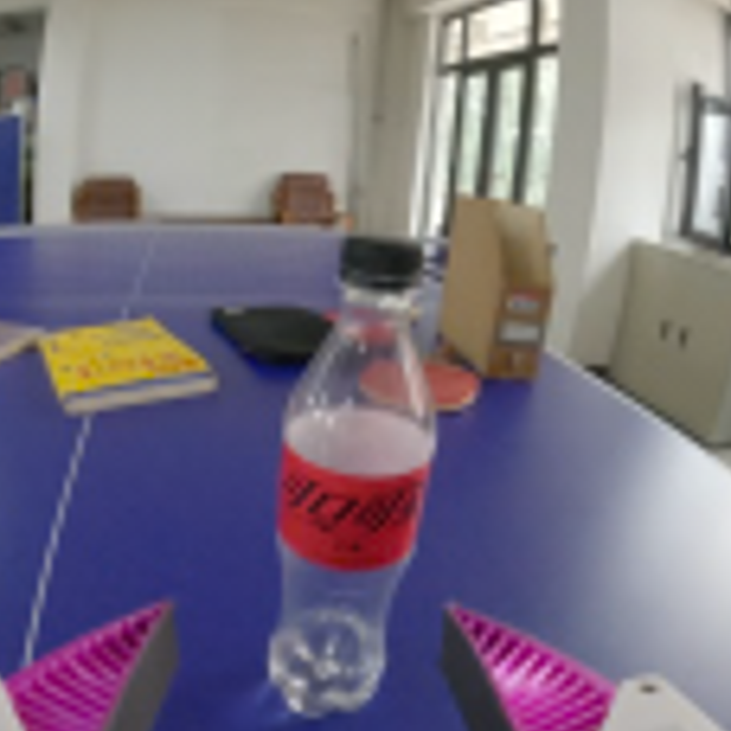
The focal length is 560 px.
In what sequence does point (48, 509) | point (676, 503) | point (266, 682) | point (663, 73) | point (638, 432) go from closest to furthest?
1. point (266, 682)
2. point (48, 509)
3. point (676, 503)
4. point (638, 432)
5. point (663, 73)

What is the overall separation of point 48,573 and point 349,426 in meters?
0.272

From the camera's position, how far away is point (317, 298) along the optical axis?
1.160 meters

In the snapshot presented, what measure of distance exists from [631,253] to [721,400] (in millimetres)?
1029

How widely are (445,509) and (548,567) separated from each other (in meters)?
0.108

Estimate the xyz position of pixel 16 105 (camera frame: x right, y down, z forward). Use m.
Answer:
(-3.628, -2.888, 4.661)

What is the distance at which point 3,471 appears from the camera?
1.418ft

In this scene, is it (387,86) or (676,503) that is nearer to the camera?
(676,503)

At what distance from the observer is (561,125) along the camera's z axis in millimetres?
3078

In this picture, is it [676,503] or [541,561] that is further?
[676,503]

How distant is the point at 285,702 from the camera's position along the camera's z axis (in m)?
0.267

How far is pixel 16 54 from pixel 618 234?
8140 millimetres

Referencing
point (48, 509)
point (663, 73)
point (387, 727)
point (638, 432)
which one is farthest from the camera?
point (663, 73)

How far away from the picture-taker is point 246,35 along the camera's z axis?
17.574ft

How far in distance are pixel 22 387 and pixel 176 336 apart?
0.289 m

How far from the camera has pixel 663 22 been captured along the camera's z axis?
2580mm

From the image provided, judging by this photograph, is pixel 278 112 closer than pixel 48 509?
No

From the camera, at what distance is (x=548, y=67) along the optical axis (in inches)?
154.47

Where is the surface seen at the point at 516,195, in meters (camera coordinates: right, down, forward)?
(1.266, -1.411, 4.397)

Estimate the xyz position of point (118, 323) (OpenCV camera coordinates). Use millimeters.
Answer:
(-414, -76, 885)

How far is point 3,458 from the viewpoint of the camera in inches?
17.77

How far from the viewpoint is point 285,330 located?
2.893 ft

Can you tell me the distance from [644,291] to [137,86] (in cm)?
529.8
